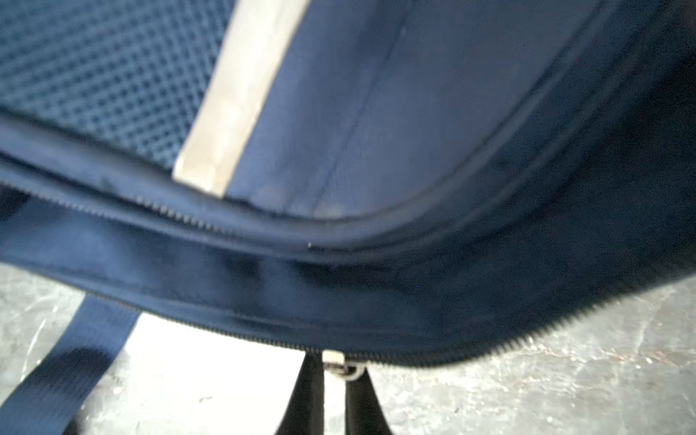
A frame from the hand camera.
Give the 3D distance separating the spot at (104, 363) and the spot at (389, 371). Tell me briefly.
142mm
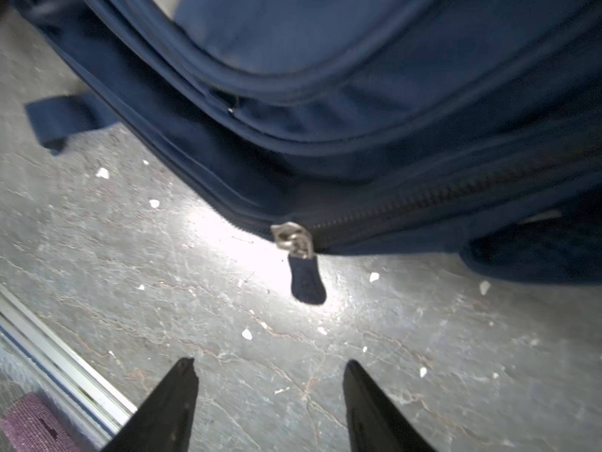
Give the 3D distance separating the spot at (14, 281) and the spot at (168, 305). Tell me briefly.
217mm
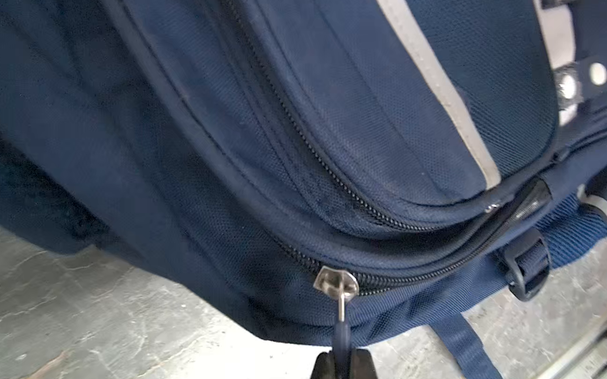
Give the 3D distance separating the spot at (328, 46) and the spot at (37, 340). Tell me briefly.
185mm
